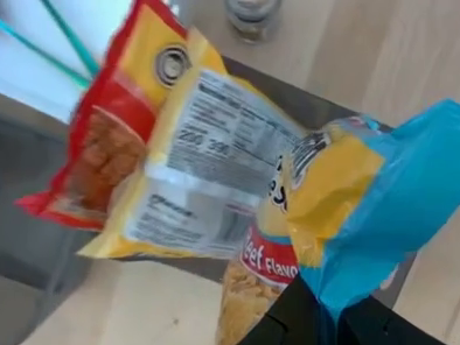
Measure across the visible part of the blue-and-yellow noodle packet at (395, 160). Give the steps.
Physical span ≈ 4.5 cm
Opposite edges: (295, 256), (457, 103)
Apparent span = √((457 − 295)² + (256 − 103)²) = 223 px
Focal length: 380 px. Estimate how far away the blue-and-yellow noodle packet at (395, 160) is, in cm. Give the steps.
Depth = focal length × physical span ÷ apparent span = 380 × 4.5 ÷ 223 = 7.7 cm
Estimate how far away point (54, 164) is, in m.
0.30
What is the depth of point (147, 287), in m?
0.31
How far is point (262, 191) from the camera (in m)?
0.24
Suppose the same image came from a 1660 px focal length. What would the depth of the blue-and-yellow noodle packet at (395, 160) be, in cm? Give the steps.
Depth = focal length × physical span ÷ apparent span = 1660 × 4.5 ÷ 223 = 33.5 cm
